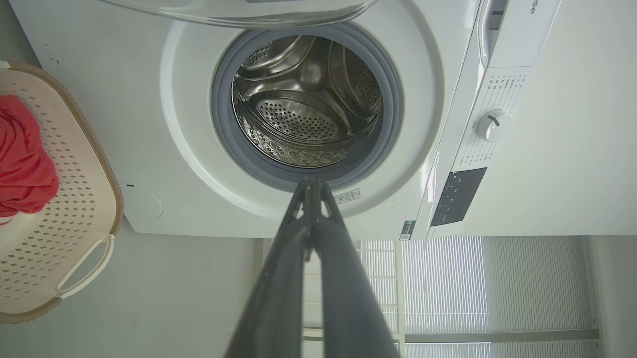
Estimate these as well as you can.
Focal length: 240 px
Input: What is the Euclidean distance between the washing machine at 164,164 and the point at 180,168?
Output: 0.032 m
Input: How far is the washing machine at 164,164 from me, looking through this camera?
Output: 0.501 m
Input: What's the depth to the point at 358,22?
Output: 0.370 m
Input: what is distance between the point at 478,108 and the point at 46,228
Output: 0.787 m
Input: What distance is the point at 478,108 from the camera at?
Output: 0.424 m
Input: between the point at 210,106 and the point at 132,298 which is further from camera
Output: The point at 132,298
